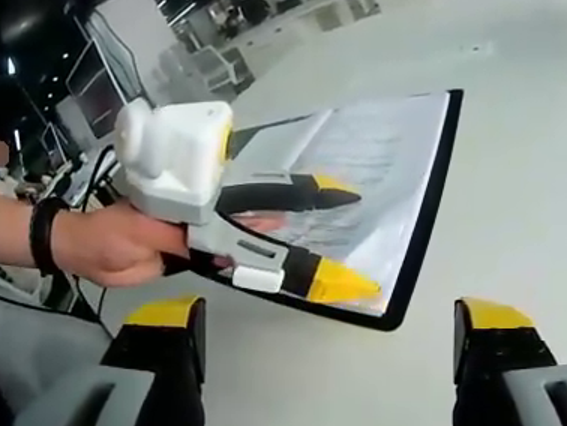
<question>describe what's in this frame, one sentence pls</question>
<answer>A hand wearing a black wristband holds a white and grey gripper with yellow-tipped jaws over a dark-edged folder or board of papers on a pale surface, with another pair of yellow-and-black gripper fingers at the bottom of the view.</answer>
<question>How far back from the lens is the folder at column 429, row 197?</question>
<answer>10.0 inches.</answer>
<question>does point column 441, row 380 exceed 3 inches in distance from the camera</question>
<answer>Yep.</answer>
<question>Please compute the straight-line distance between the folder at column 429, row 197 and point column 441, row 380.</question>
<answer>6.2 inches.</answer>
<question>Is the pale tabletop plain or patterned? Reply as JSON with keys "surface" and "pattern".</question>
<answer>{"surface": "pale tabletop", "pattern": "plain"}</answer>
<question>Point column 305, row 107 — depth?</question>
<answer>22.5 inches.</answer>
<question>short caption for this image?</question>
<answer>Handheld gripper over papers on a table</answer>
